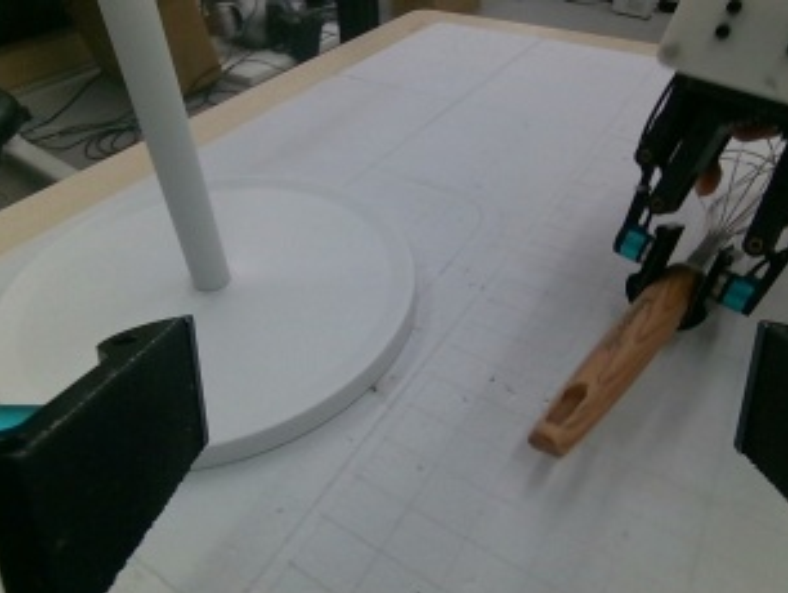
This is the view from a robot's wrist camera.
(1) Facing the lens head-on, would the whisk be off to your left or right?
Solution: left
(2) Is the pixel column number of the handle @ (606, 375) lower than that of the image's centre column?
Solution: no
